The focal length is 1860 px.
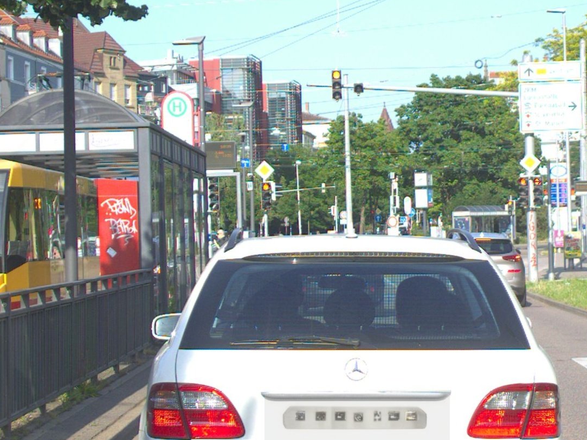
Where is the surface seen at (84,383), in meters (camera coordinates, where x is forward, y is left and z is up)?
(15.10, 1.69, -1.32)

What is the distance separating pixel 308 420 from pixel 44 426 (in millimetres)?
6133

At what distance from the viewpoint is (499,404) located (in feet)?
22.5

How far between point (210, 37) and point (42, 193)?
6.80 m

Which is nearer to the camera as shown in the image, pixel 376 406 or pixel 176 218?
pixel 376 406

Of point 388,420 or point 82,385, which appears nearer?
point 388,420

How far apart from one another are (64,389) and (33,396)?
136 cm

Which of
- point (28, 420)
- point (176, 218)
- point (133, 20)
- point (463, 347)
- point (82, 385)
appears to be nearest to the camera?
point (463, 347)

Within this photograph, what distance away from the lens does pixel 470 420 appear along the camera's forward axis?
22.6ft

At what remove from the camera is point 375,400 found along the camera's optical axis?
270 inches

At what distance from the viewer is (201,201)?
82.8 ft

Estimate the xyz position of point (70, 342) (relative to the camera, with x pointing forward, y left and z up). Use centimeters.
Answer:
(1432, 171, -93)

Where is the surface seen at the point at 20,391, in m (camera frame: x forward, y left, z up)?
(12.29, 1.80, -1.12)

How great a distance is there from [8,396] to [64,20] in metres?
3.11

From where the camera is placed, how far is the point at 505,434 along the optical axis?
7.33 m

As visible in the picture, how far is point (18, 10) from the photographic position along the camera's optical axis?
12870 mm

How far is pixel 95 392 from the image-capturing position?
1553cm

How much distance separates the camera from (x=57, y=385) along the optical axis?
13.7m

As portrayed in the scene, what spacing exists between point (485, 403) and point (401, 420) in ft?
1.26

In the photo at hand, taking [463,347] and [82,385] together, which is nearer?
[463,347]

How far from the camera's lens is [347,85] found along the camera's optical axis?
51.5 m

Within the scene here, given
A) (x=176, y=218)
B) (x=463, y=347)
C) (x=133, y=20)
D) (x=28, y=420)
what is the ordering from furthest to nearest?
(x=176, y=218) → (x=133, y=20) → (x=28, y=420) → (x=463, y=347)

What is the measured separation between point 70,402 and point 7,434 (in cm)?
285
